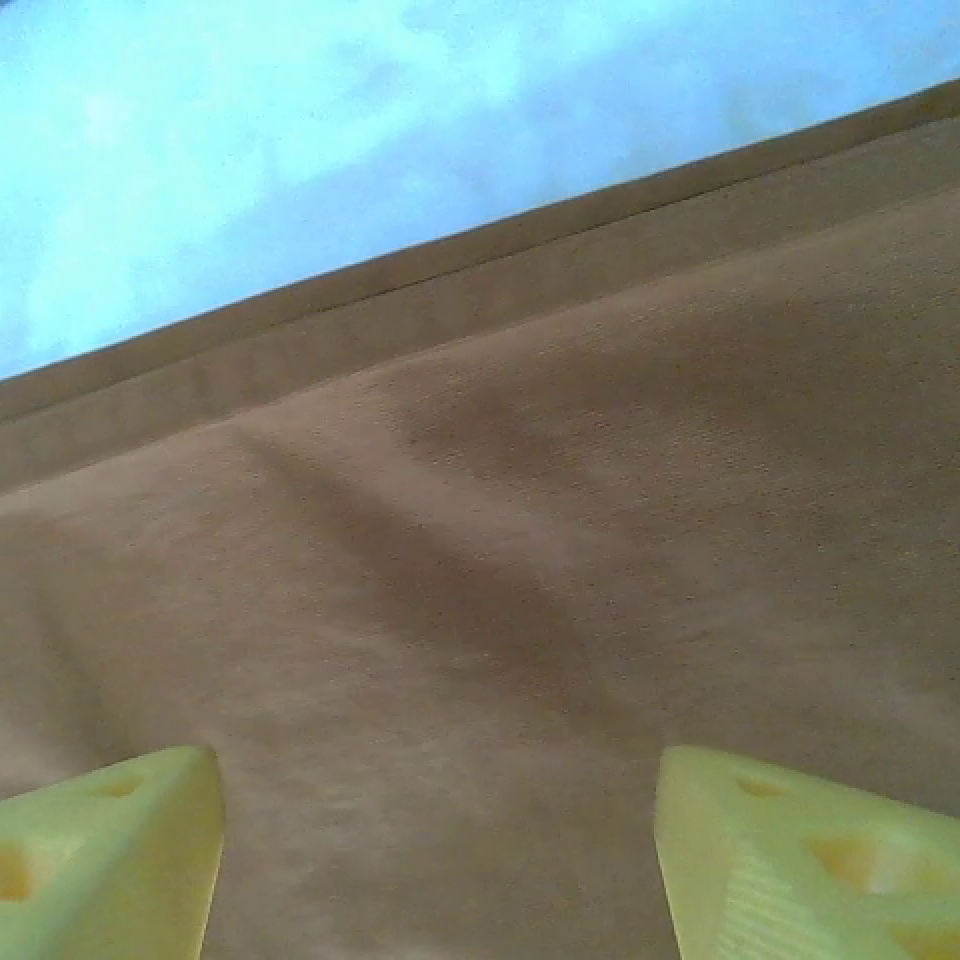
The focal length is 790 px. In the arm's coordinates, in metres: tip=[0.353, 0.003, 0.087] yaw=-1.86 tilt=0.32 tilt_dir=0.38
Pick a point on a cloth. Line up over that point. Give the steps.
Cloth: pixel (471, 521)
Going straight down, the gripper lands at: (507, 583)
Offset right in the picture: about -0.008 m
Offset up in the picture: about 0.013 m
Picture right, in the arm's axes = (cos(yaw), sin(yaw)) = (cos(-1.86), sin(-1.86)) = (-0.285, -0.958)
Picture up, in the arm's axes = (-sin(yaw), cos(yaw)) = (0.958, -0.285)
Move = offset right * picture right + offset up * picture up = -0.008 * (-0.285, -0.958) + 0.013 * (0.958, -0.285) = (0.015, 0.004) m
Target = tip + move = (0.353, 0.003) + (0.015, 0.004) = (0.368, 0.007) m
Length of the move = sqrt(0.015^2 + 0.004^2) = 0.016 m
Lined up to begin with (within 0.02 m)? 0.016 < 0.02, so yes
